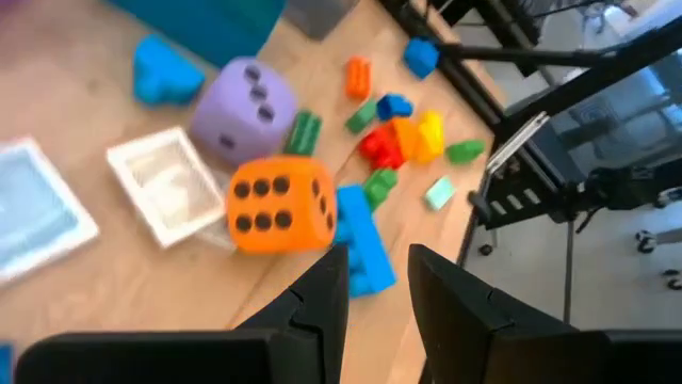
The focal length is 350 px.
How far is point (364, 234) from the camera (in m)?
0.397
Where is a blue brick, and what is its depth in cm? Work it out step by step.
Position in the image: (373, 276)
Edge pixels: (342, 188), (374, 292)
Apparent size = √((374 - 342)² + (292 - 188)²) = 109 px
Physical size ≈ 12.4 cm
Depth = focal length × physical size / apparent size = 350 × 12.4 / 109 = 39.8 cm
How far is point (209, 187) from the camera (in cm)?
32.8
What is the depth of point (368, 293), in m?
0.378
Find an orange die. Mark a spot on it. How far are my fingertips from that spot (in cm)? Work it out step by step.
Where the fingertips would meet: pixel (375, 255), depth ≈ 11.0 cm
Orange die: pixel (280, 193), depth ≈ 28.4 cm
Forward = object depth - fingertip depth = 28.4 - 11.0 = 17.4 cm
Right of the fingertips ≈ -6.2 cm
Down from the fingertips ≈ -2.1 cm
Total distance = √(forward² + right² + down²) = √(17.4² + (-6.2)² + (-2.1)²) = 18.6 cm
